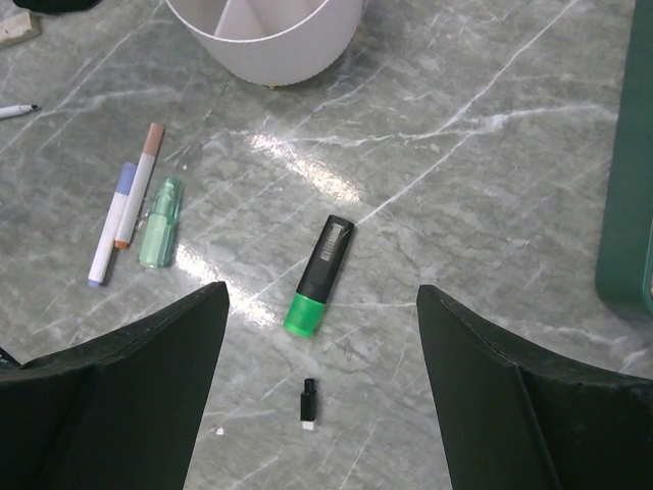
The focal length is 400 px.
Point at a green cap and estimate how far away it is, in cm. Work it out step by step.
Location: (302, 319)
Edge pixels: (297, 333), (311, 300)
Size in the image = √((311 − 297)² + (333 − 300)²) = 36 px
Physical size ≈ 3.1 cm
Distance = focal length × physical size ÷ size in the image = 400 × 3.1 ÷ 36 = 34.4 cm
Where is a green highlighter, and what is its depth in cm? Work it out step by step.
Location: (318, 280)
Edge pixels: (297, 334), (342, 218)
Size in the image = √((342 − 297)² + (334 − 218)²) = 124 px
Physical size ≈ 10.4 cm
Distance = focal length × physical size ÷ size in the image = 400 × 10.4 ÷ 124 = 33.5 cm
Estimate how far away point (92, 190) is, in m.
0.395
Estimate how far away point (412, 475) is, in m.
0.331
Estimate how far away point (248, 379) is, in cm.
35.8
